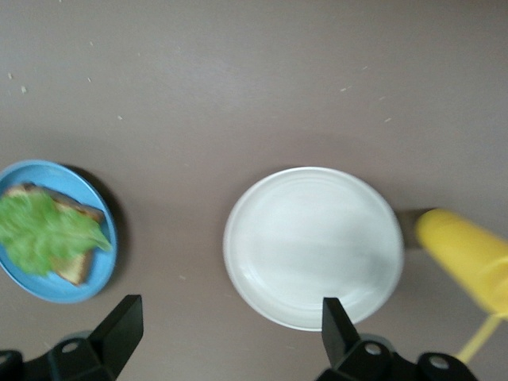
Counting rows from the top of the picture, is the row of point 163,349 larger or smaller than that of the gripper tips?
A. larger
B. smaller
A
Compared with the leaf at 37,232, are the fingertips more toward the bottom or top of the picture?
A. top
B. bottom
B
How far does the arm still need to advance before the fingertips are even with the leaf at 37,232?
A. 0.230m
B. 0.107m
A
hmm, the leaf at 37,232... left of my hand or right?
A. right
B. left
B
